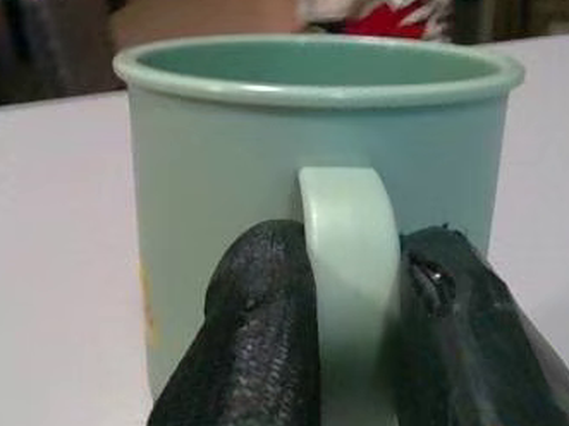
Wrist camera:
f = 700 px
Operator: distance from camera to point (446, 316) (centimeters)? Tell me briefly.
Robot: The distance between the lens and point (446, 316) is 7.4 centimeters.
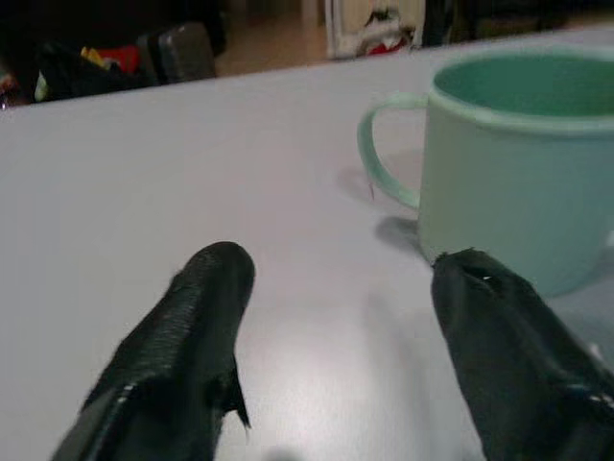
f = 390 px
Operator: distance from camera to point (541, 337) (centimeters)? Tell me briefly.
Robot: The distance between the lens and point (541, 337) is 6.4 centimeters.
